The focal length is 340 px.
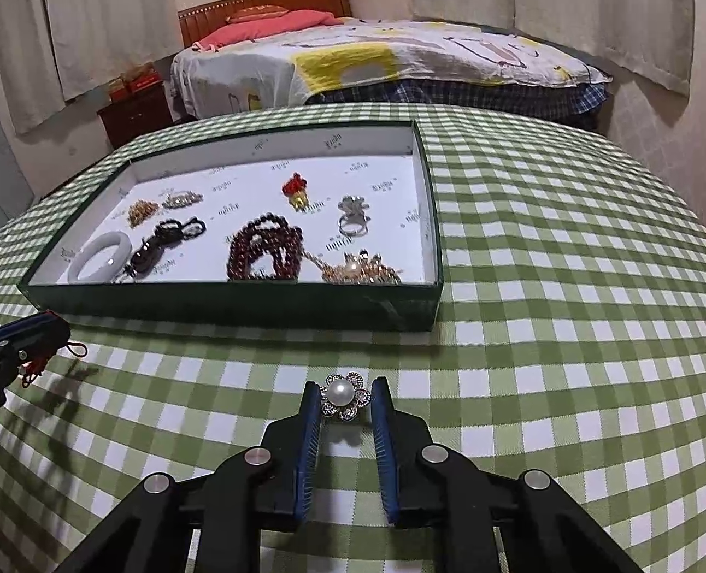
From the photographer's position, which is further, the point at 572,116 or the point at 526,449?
the point at 572,116

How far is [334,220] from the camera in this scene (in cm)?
23.1

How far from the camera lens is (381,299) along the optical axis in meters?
0.145

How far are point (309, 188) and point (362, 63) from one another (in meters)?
0.454

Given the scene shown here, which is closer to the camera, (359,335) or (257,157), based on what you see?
(359,335)

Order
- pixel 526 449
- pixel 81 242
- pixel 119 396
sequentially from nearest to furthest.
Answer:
pixel 526 449
pixel 119 396
pixel 81 242

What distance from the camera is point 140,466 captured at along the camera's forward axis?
0.390 feet

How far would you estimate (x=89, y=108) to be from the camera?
1.557 m

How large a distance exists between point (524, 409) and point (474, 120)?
429 millimetres

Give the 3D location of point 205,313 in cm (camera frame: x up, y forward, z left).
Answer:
(-1.4, 16.9, 7.9)

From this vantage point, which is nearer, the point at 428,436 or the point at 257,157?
the point at 428,436

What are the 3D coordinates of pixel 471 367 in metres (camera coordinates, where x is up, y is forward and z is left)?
(-0.038, 0.148, -0.056)

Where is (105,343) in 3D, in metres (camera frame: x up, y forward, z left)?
(-0.034, 0.172, 0.161)

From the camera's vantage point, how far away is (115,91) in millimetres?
1492

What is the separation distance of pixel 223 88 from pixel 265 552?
1.088 m

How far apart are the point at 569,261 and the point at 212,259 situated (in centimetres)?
24.2

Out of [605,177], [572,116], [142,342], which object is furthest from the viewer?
[572,116]

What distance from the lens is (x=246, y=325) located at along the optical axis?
17.4 centimetres

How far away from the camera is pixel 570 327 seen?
0.157 m

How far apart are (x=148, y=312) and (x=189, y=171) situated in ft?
0.703

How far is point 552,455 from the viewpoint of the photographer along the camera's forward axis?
113 mm

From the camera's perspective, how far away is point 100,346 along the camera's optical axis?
6.72 inches

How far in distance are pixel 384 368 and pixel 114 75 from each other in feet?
8.328
